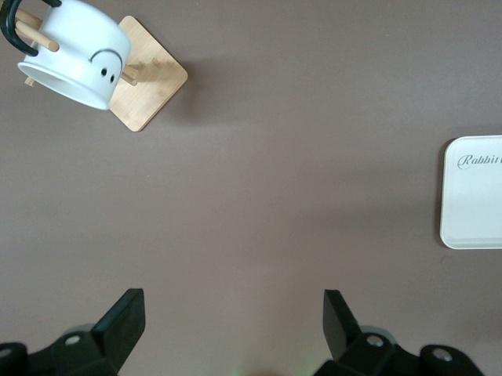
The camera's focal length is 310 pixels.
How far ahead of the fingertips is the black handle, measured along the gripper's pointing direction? 14.5 centimeters from the fingertips.
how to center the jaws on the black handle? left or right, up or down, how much Just 21.1 centimeters left and 18.8 centimeters up.
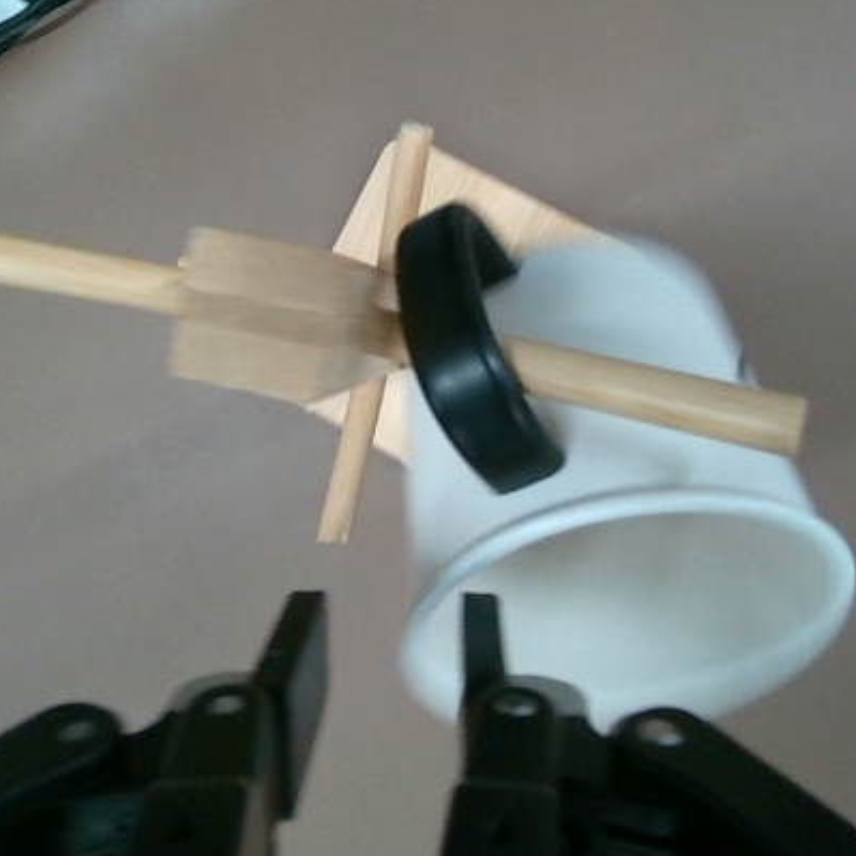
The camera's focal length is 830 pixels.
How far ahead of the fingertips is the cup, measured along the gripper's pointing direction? 4.6 centimeters from the fingertips.
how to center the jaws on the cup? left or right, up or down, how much Just 6.8 centimeters right and 0.3 centimeters up.
